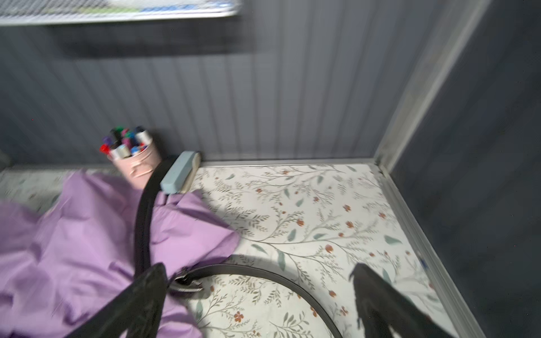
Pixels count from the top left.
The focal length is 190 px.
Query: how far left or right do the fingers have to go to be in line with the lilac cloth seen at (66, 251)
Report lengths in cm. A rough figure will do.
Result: left: 33 centimeters
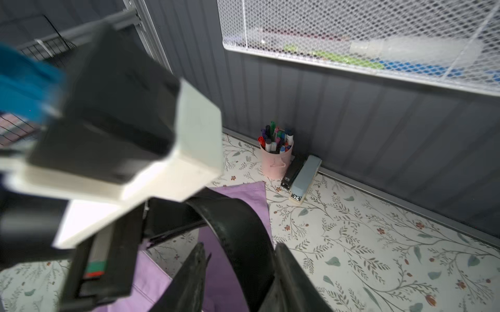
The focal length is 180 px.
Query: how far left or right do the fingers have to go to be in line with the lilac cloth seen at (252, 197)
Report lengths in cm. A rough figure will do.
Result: right: 3 centimeters
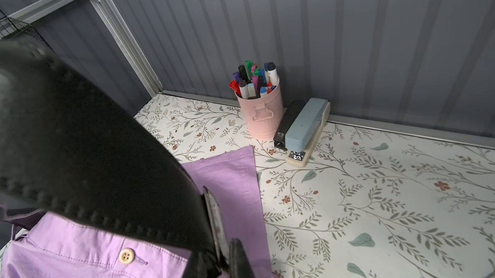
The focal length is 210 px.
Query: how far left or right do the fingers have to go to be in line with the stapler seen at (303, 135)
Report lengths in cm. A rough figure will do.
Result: right: 14 centimeters
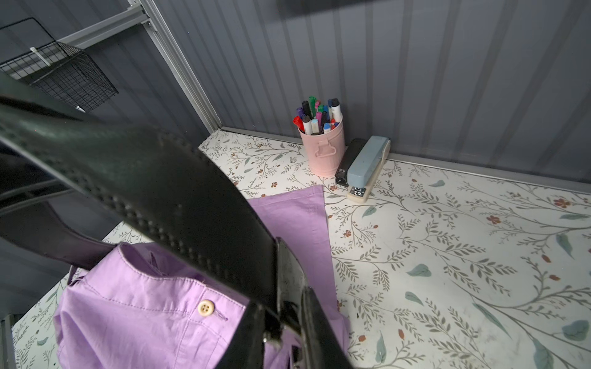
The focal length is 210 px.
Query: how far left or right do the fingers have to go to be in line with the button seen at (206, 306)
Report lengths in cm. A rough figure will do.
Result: left: 8 centimeters
